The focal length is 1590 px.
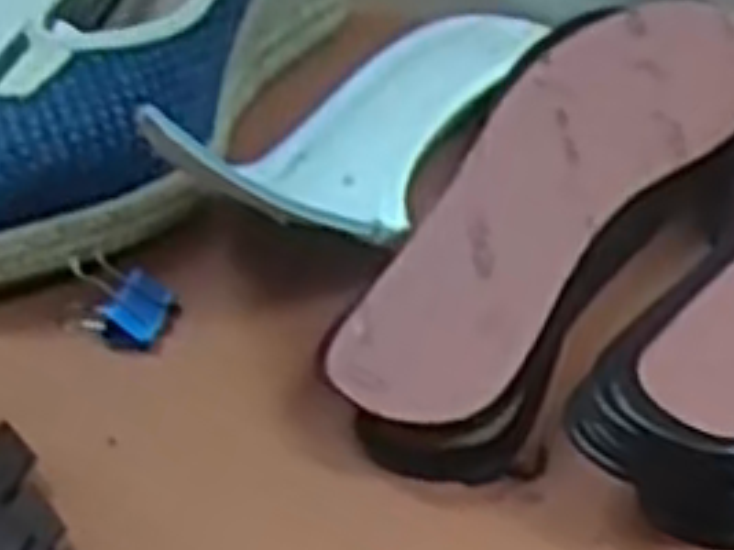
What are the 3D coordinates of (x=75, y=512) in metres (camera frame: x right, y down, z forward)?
(-0.075, 0.062, 0.432)

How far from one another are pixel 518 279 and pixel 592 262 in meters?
0.027

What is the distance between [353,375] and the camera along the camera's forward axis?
441mm

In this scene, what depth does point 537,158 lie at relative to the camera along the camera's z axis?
51.7 centimetres

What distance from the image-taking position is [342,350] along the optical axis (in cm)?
44.9

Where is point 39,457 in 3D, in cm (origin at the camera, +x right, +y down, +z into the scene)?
(-8.7, 4.9, 44.7)

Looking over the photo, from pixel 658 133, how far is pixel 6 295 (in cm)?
21.3

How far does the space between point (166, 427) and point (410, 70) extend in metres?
0.180

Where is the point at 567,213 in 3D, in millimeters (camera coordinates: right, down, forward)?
(62, -19, 496)

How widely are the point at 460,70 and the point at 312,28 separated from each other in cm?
6.3

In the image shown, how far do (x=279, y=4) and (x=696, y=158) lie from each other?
0.162 m

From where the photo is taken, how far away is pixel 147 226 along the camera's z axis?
51.7 cm

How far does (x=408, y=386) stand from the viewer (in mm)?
438

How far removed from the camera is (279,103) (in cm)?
59.3

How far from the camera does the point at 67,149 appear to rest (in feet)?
1.643

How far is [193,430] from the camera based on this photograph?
462 mm

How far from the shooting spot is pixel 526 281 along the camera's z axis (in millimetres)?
474

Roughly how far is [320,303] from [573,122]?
0.347ft
